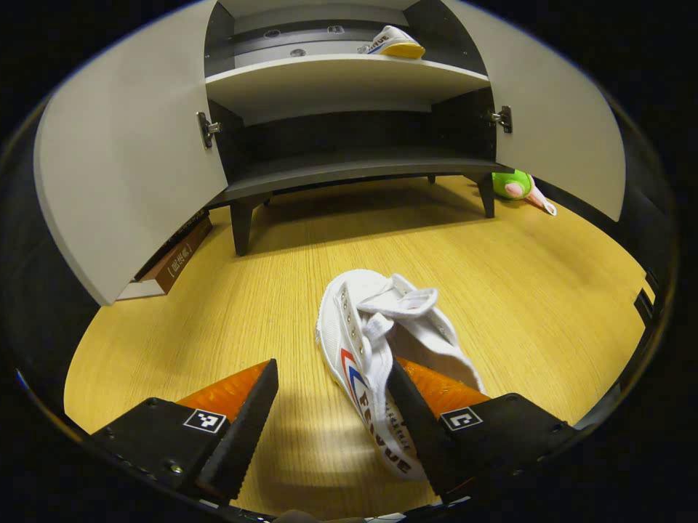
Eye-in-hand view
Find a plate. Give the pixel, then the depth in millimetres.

not in this picture

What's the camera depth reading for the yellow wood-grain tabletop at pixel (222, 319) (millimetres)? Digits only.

239

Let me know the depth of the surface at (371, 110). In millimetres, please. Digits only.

421

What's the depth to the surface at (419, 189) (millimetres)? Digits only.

512

